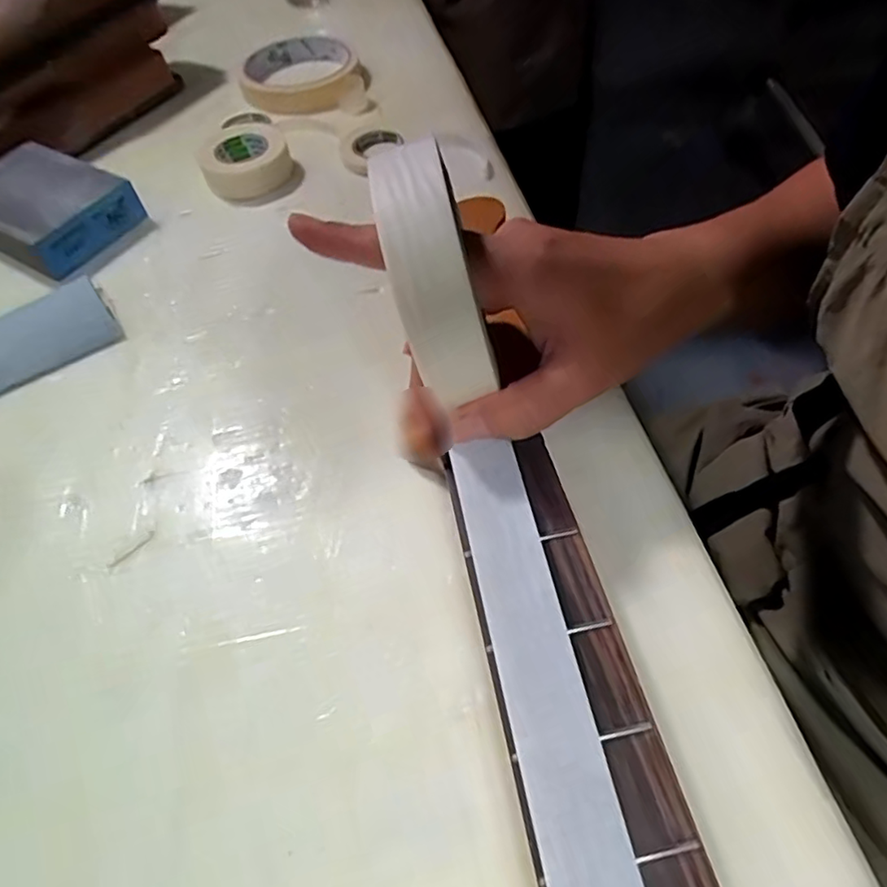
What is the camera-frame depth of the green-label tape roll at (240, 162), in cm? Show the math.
Edges: (198, 162), (294, 163)
Physical span across the view ~ 6.2 cm
Apparent span = sqrt((294 - 198)**2 + (163 - 162)**2) = 96 px
Focal length ~ 620 px
Distance from the camera = focal length * physical span / apparent span = 620 * 6.2 / 96 = 40.0 cm
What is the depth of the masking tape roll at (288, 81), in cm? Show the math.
Edges: (240, 84), (360, 67)
Physical span across the view ~ 9.0 cm
Apparent span = sqrt((360 - 240)**2 + (84 - 67)**2) = 121 px
Distance from the camera = focal length * physical span / apparent span = 620 * 9.0 / 121 = 46.1 cm
